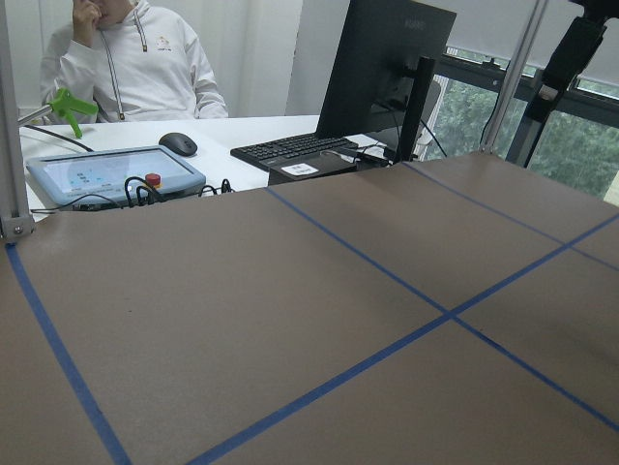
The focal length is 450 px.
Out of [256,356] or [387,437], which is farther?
[256,356]

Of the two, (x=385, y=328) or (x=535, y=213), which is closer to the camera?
(x=385, y=328)

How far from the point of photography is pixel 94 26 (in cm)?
111.5

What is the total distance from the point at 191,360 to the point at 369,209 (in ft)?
1.174

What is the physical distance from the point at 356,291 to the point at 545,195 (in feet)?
1.610

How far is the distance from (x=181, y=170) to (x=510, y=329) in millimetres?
638

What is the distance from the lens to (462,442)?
0.361m

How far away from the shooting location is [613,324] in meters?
0.515

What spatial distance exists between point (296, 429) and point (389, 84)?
0.749m

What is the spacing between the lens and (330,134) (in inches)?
34.34

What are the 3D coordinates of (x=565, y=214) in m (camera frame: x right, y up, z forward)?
(0.422, 0.033, 0.740)

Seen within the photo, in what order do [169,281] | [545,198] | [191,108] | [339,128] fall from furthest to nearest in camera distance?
[191,108] → [339,128] → [545,198] → [169,281]

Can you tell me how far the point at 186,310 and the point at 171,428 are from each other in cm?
12.5

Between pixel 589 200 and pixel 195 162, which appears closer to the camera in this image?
pixel 589 200

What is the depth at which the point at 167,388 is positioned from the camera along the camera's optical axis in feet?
1.188

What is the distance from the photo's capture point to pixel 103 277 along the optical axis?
0.457 metres

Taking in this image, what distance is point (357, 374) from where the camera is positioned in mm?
402

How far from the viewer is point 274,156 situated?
0.975 metres

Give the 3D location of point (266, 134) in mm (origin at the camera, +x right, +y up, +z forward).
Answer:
(-105, 244, 1096)

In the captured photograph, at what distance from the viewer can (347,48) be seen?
794mm

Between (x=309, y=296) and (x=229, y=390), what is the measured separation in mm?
142

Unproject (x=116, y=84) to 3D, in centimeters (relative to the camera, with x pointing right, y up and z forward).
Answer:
(-49.7, 38.5, 115.5)

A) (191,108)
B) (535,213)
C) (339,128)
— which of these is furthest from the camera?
(191,108)
